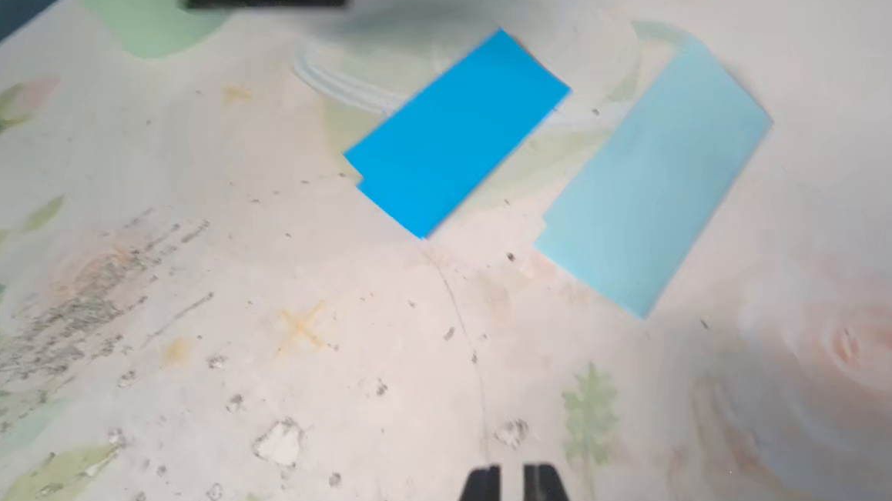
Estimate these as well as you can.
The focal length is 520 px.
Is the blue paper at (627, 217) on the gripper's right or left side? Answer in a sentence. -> For alignment with the blue paper at (627, 217), the direction of travel is right.
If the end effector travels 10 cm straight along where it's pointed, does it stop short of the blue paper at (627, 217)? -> yes
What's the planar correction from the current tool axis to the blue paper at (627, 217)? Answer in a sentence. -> To center the blue paper at (627, 217) on the tool axis, the gripper moves 5.7 cm right and 2.9 cm down.
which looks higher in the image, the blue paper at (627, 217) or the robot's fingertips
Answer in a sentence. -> The blue paper at (627, 217) is higher in the image.
